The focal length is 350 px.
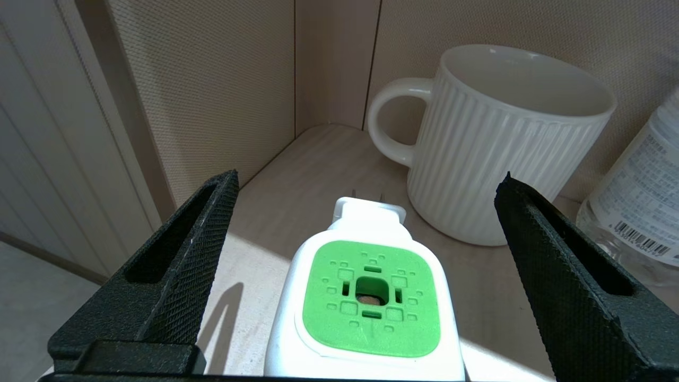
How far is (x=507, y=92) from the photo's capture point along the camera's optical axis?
0.23 meters

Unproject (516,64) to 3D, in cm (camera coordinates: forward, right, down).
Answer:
(22.0, 11.3, -8.5)

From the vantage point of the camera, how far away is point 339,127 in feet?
1.03

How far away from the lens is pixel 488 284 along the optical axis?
0.660 ft

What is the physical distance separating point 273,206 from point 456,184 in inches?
4.61

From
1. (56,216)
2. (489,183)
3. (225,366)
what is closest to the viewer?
(225,366)

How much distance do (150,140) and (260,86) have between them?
85 mm

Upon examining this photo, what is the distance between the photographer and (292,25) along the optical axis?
0.759 ft

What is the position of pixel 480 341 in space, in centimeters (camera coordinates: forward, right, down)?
(17.5, 7.1, 7.3)

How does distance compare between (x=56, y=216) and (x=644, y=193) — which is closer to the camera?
(x=644, y=193)

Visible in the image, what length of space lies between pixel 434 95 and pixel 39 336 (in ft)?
3.92

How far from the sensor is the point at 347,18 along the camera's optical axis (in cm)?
25.7

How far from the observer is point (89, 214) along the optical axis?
29.30 inches

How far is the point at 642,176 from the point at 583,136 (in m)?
0.05

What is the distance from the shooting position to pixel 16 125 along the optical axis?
0.63 meters

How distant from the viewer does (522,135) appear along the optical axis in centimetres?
16.4

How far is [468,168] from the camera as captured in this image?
0.624ft

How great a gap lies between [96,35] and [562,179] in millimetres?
226

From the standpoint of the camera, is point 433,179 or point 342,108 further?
point 342,108

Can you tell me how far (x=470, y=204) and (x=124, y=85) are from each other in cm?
18.3

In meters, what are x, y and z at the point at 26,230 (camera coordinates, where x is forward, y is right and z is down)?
(0.954, -0.870, 0.093)

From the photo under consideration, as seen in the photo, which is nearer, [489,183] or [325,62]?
[489,183]

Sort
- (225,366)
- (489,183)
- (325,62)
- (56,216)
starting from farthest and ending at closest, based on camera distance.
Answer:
1. (56,216)
2. (325,62)
3. (489,183)
4. (225,366)
